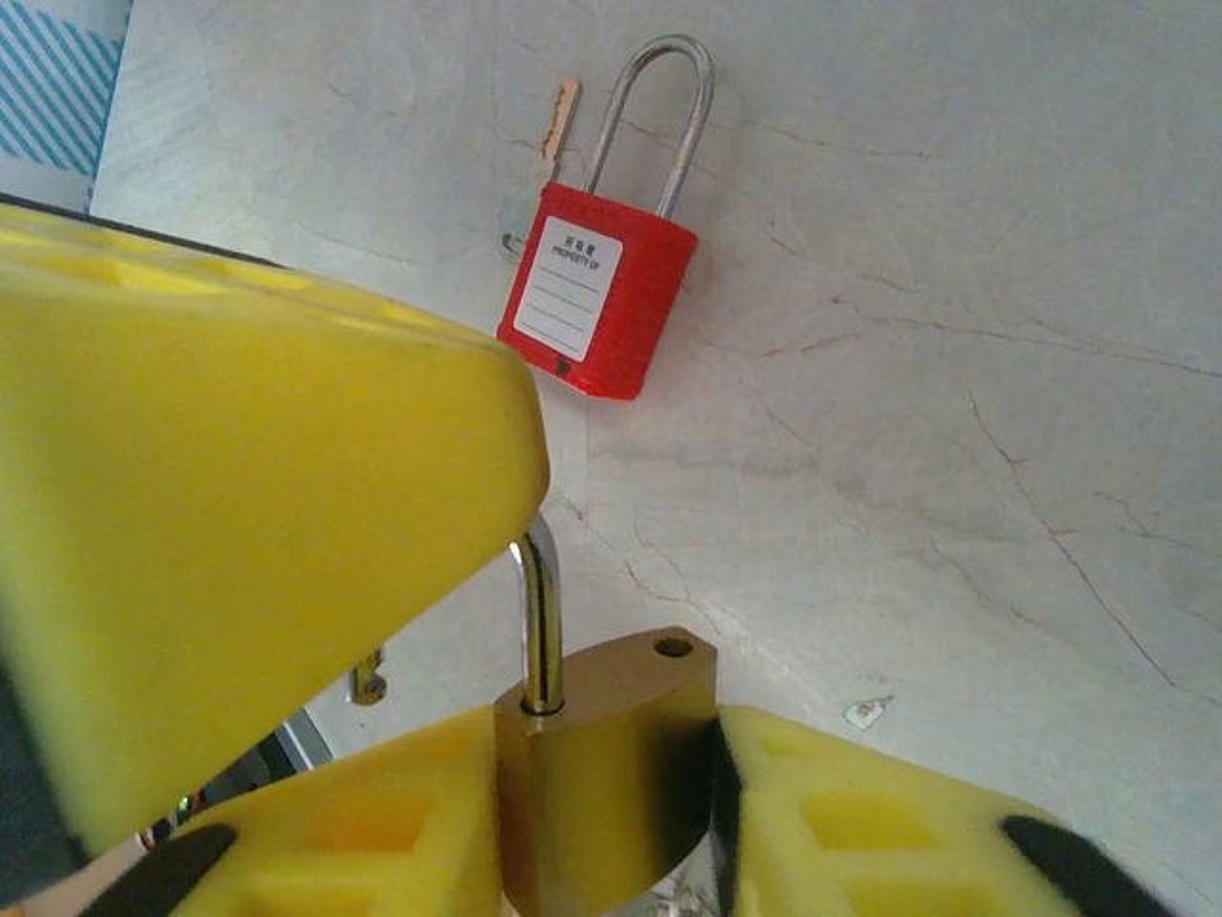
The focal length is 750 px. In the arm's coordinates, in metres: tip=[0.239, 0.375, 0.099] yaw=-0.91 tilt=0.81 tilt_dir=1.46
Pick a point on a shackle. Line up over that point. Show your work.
Shackle: at (541, 610)
Going straight down, the gripper lands at: (614, 744)
Error right in the picture ≈ 0.008 m, after correcting for the viewing angle (in raw pixels, the point is left of the landing spot)
Error up in the picture ≈ 0.019 m
Picture right, in the arm's axes = (cos(yaw), sin(yaw)) = (cos(-0.91), sin(-0.91)) = (0.614, -0.790)
Picture up, in the arm's axes = (-sin(yaw), cos(yaw)) = (0.790, 0.614)
Move = error right × picture right + error up × picture up = 0.008 × (0.614, -0.790) + 0.019 × (0.790, 0.614) = (0.020, 0.005) m
New position = tip + move = (0.239, 0.375) + (0.020, 0.005) = (0.259, 0.380) m
Distance to move = √(0.020² + 0.005²) = 0.021 m
Already lined up (within 0.02 m)? 0.021 ≥ 0.02, so no
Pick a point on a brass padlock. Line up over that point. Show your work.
Brass padlock: at (602, 753)
Going straight down, the gripper lands at: (614, 744)
Error right in the picture ≈ 0.007 m
Error up in the picture ≈ 0.003 m
Picture right, in the arm's axes = (cos(yaw), sin(yaw)) = (cos(-0.91), sin(-0.91)) = (0.614, -0.790)
Picture up, in the arm's axes = (-sin(yaw), cos(yaw)) = (0.790, 0.614)
Move = error right × picture right + error up × picture up = 0.007 × (0.614, -0.790) + 0.003 × (0.790, 0.614) = (0.007, -0.004) m
New position = tip + move = (0.239, 0.375) + (0.007, -0.004) = (0.246, 0.371) m
Distance to move = √(0.007² + (-0.004)²) = 0.008 m
Already lined up (within 0.02 m)? 0.008 < 0.02, so yes
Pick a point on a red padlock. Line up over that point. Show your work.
Red padlock: at (596, 287)
Going straight down, the gripper lands at: (614, 744)
Error right in the picture ≈ -0.051 m
Error up in the picture ≈ 0.083 m
Picture right, in the arm's axes = (cos(yaw), sin(yaw)) = (cos(-0.91), sin(-0.91)) = (0.614, -0.790)
Picture up, in the arm's axes = (-sin(yaw), cos(yaw)) = (0.790, 0.614)
Move = error right × picture right + error up × picture up = -0.051 × (0.614, -0.790) + 0.083 × (0.790, 0.614) = (0.034, 0.091) m
New position = tip + move = (0.239, 0.375) + (0.034, 0.091) = (0.273, 0.466) m
Distance to move = √(0.034² + 0.091²) = 0.097 m
Already lined up (within 0.02 m)? 0.097 ≥ 0.02, so no
